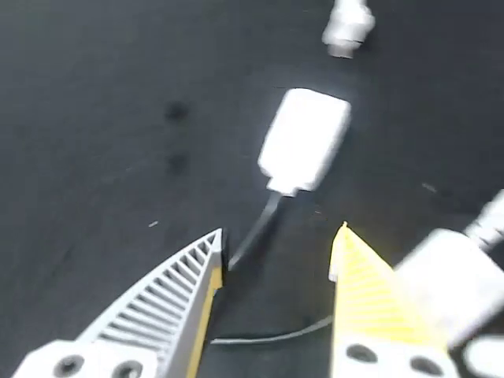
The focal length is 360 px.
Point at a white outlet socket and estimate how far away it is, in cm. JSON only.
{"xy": [303, 142], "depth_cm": 18.2}
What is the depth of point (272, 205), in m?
0.194
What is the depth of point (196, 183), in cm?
21.0
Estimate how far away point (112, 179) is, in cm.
22.5
